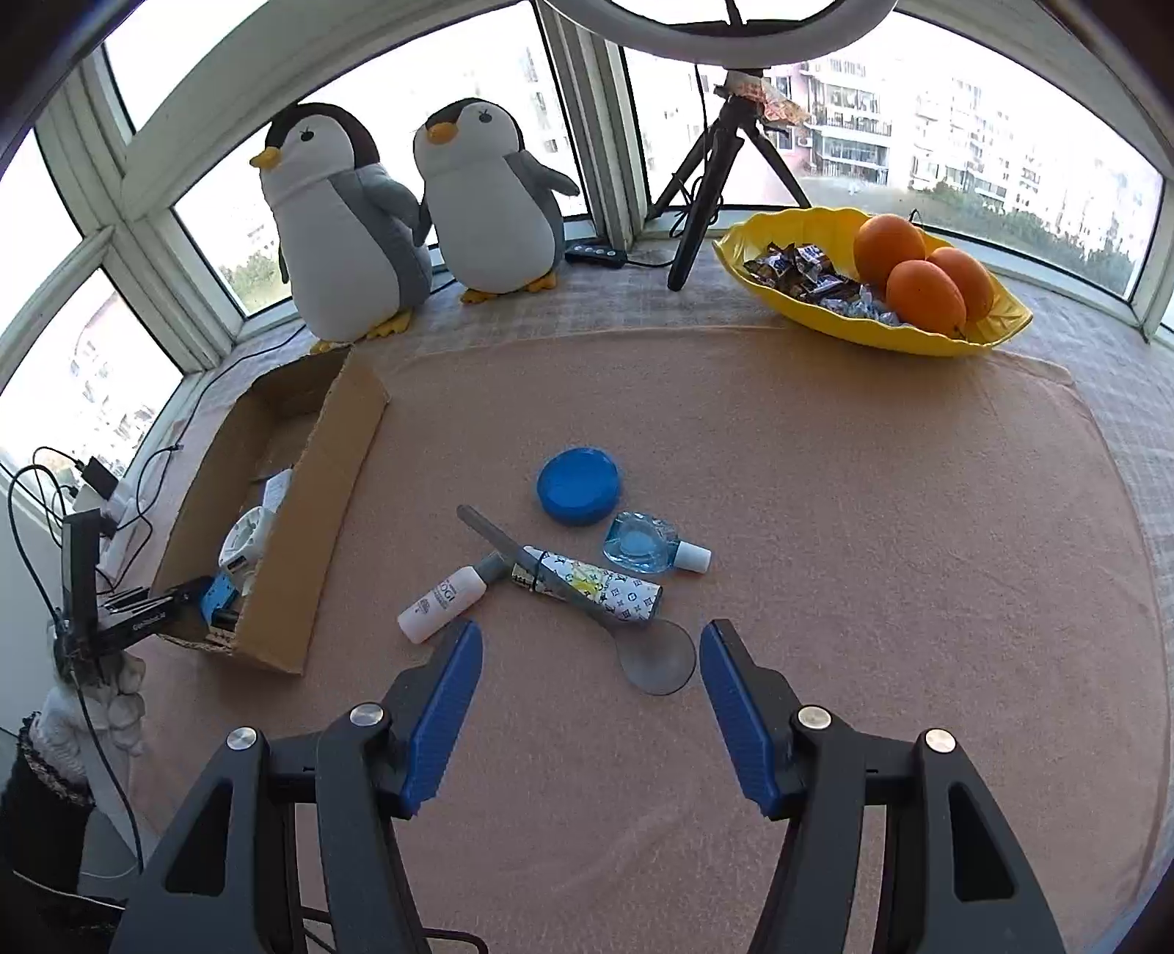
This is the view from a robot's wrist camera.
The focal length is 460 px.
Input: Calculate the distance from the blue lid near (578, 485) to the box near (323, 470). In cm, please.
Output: 18.3 cm
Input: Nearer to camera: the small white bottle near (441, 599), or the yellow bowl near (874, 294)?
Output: The small white bottle
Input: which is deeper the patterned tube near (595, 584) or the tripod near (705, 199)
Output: The tripod
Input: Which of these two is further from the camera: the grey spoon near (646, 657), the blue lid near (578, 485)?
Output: The blue lid
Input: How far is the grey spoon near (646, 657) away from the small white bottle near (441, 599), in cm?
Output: 11.6 cm
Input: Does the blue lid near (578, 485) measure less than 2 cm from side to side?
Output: No
